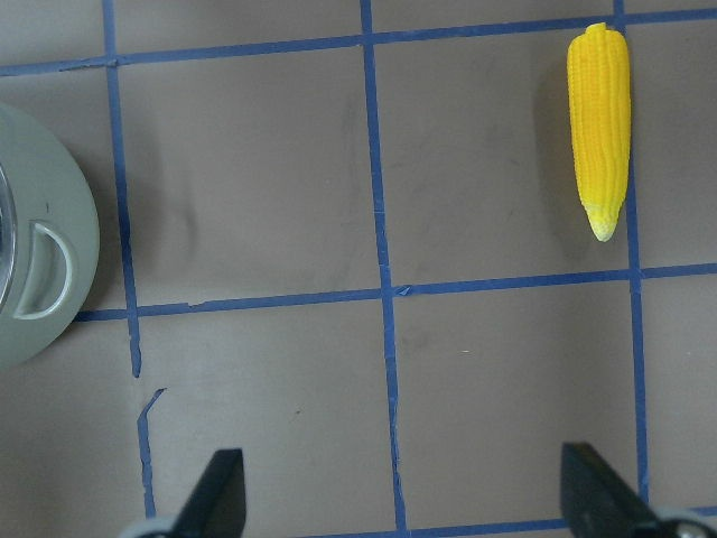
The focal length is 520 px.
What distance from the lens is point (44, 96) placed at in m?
0.49

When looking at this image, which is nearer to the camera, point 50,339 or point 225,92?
point 50,339

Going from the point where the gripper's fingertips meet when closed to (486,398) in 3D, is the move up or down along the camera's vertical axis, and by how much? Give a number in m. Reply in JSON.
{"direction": "down", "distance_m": 0.066}

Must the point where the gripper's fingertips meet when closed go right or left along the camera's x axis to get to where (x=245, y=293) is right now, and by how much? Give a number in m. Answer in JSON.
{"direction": "left", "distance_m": 0.121}

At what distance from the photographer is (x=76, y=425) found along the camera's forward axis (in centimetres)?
50.7

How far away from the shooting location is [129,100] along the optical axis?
1.600ft

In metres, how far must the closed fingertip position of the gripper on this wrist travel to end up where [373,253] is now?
0.34

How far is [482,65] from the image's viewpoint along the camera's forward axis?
0.48m

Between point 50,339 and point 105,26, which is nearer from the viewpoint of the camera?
point 50,339

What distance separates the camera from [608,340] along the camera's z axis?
0.50 m

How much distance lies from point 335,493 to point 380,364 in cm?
13.6

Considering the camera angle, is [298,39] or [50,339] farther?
[298,39]

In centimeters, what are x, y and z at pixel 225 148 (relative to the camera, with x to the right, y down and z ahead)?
(-12.6, -11.5, 49.0)

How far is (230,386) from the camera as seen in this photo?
50.5cm

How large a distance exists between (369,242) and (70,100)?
1.023 feet

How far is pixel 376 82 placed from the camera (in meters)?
0.49

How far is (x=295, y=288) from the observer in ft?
1.64

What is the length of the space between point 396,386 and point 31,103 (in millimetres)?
438

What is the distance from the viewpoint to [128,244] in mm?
496

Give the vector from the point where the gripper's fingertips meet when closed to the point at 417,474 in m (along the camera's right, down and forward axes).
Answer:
(0.044, 0.142, 0.349)

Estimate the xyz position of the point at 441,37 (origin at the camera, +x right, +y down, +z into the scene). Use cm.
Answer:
(7.6, -21.7, 48.3)

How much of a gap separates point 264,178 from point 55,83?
8.50 inches

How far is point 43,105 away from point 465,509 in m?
0.56

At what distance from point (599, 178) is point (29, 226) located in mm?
457

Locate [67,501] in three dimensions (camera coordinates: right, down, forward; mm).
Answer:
(-289, 228, 512)
